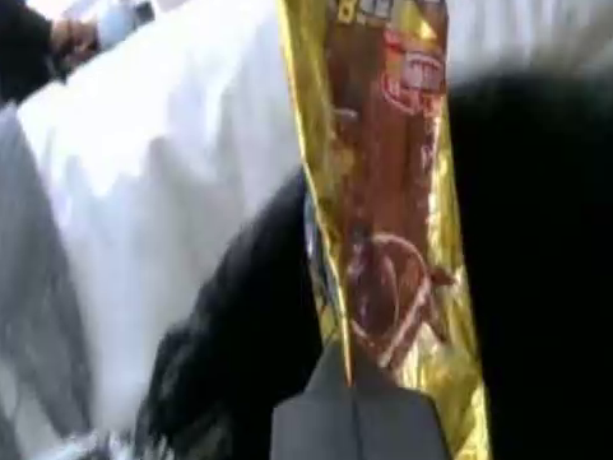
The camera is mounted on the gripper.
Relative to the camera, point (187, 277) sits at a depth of 517 millimeters.
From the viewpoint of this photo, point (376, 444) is 111 millimeters away.
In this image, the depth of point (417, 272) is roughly 140 millimeters.
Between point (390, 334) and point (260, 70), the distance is 448 millimeters.
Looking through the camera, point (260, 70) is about 562 millimeters away.
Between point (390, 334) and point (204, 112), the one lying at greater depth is point (204, 112).
